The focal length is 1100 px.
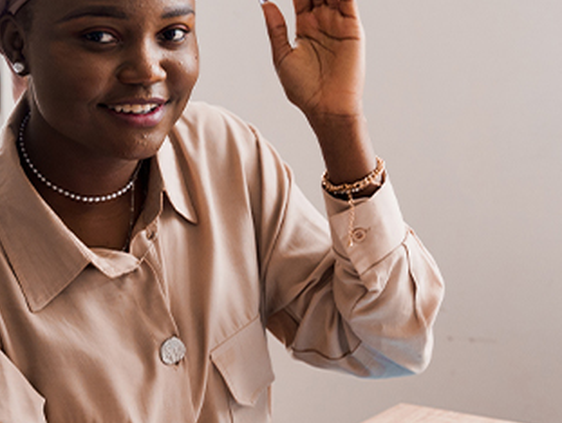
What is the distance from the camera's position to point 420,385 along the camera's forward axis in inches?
83.0

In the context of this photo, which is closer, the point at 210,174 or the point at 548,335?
the point at 210,174

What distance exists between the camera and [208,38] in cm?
227

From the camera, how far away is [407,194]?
2077 mm

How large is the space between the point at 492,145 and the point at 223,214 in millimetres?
768

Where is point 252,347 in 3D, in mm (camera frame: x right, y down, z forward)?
(-36, 166, 1346)

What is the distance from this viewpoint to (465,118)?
6.58 ft

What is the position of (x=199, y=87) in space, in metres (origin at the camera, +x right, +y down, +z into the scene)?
(-0.17, -0.26, 2.30)

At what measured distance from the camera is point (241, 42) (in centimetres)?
224

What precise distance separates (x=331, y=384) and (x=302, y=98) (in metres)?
1.02

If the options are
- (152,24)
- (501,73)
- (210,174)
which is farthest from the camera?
(501,73)

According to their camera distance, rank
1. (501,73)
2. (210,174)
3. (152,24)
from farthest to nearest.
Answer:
(501,73) > (210,174) > (152,24)

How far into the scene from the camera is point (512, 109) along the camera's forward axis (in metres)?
1.96

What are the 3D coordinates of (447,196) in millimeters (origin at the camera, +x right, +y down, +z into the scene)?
(301, -28, 2038)

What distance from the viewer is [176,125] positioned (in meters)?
1.40

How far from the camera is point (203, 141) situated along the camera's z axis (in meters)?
1.40

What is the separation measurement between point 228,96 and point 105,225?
1.03 m

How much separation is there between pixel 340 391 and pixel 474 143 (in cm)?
57

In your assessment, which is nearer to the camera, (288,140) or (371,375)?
(371,375)

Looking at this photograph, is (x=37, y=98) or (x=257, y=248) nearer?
(x=37, y=98)

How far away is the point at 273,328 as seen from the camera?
1487 millimetres

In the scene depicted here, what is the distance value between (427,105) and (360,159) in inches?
29.7

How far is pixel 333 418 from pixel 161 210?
1.05 m
